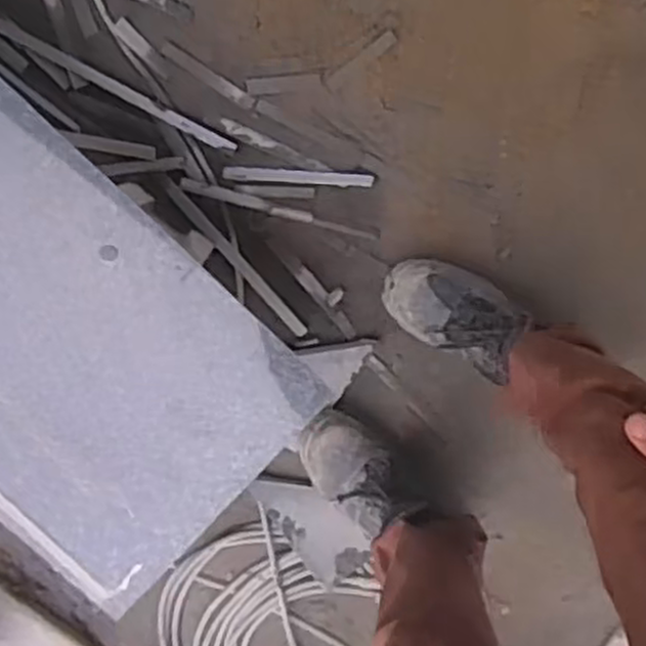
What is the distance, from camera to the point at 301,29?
3.423ft

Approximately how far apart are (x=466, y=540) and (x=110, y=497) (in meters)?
0.44

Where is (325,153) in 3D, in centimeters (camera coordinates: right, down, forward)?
(0.3, -23.6, 107.7)

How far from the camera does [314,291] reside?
1126 millimetres

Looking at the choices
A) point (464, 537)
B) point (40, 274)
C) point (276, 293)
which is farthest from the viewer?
point (276, 293)

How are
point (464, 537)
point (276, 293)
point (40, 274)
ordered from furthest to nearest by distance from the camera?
point (276, 293) > point (464, 537) > point (40, 274)

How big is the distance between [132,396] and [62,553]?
0.21 m

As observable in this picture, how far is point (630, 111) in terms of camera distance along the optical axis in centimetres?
105.3

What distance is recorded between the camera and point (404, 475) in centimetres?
117.8

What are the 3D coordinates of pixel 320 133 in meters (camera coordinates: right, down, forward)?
(-0.002, -0.261, 1.067)

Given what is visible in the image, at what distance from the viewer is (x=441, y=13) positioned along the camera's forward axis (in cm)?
103.0

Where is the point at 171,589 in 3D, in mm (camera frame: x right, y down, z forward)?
(-222, 385, 1221)

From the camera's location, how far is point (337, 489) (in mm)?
1137

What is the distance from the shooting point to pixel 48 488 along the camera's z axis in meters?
0.96

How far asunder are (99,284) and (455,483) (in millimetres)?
613

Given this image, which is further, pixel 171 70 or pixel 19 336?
pixel 171 70

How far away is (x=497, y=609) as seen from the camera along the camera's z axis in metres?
1.26

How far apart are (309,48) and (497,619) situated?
2.913ft

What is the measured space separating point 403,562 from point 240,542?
37.3 centimetres

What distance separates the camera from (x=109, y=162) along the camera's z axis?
1053 millimetres

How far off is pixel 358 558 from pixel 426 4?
78.2cm

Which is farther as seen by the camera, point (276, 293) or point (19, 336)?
point (276, 293)
